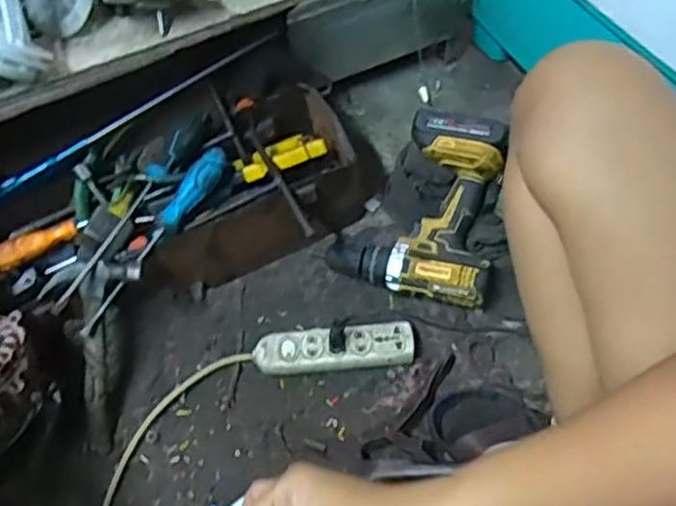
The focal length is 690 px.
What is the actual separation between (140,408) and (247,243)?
0.221 m

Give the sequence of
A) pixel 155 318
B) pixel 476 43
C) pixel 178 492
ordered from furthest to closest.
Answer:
pixel 476 43 > pixel 155 318 > pixel 178 492

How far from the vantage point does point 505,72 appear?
3.310 ft

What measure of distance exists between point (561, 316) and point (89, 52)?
64.8 centimetres

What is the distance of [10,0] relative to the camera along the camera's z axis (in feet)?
2.466

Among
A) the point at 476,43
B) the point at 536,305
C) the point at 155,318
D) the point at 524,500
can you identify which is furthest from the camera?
the point at 476,43

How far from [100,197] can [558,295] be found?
52.4cm

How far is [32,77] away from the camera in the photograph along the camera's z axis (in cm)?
78.5

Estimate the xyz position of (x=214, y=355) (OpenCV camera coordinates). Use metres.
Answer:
(-0.144, 0.119, 0.799)

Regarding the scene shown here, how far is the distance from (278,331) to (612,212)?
420 millimetres

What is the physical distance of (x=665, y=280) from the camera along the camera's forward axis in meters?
0.482

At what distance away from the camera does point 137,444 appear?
0.749 meters

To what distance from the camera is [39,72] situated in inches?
31.34

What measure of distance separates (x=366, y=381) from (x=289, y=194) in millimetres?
228

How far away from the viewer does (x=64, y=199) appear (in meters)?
0.855

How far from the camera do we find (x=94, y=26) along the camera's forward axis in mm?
878

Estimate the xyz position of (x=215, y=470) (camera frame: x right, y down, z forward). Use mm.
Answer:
(-131, 232, 734)

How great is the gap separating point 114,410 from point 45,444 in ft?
0.250

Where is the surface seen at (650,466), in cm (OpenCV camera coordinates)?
(15.3, 10.5, 33.8)

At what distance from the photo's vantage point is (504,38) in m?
0.964

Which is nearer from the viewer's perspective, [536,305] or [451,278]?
[536,305]

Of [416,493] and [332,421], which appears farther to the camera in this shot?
[332,421]

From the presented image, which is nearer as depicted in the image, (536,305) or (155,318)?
(536,305)
